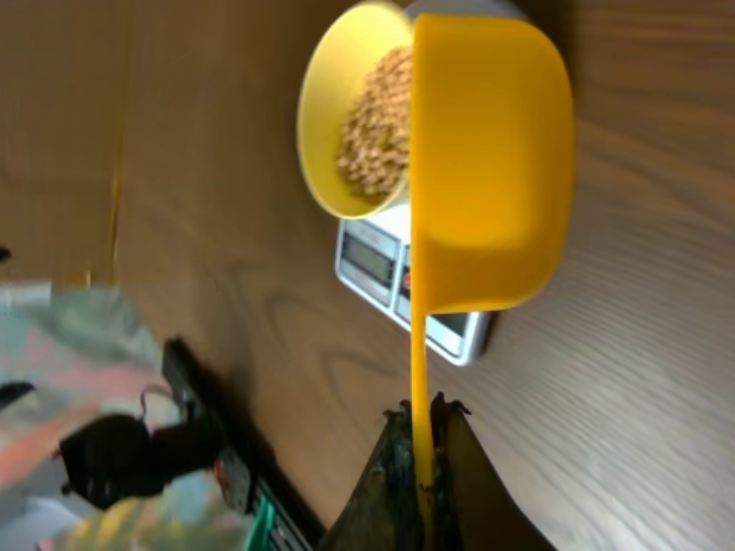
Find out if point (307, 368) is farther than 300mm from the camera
yep
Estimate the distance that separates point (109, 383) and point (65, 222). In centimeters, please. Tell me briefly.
From point (109, 383) to point (65, 222) it is 39.1cm.
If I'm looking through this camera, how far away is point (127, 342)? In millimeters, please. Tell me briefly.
Looking through the camera, point (127, 342) is about 1143mm away.
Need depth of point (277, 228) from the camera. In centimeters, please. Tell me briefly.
Point (277, 228) is at a depth of 52.6cm.
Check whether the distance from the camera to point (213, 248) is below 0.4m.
nope
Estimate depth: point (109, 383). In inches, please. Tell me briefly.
From the lens, point (109, 383) is about 45.6in away.
